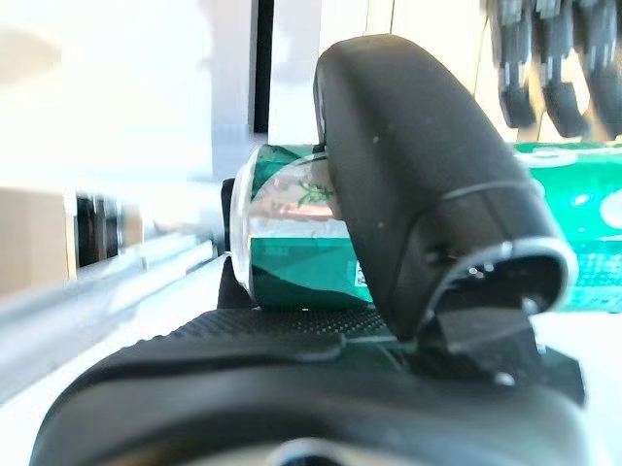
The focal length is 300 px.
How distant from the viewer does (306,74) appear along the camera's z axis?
0.810ft

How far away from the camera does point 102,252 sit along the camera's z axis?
37.9cm

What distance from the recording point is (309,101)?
0.251 m

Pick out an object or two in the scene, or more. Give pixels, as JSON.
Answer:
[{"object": "can", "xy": [293, 263]}]

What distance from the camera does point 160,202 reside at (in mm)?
307

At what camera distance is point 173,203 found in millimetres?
306
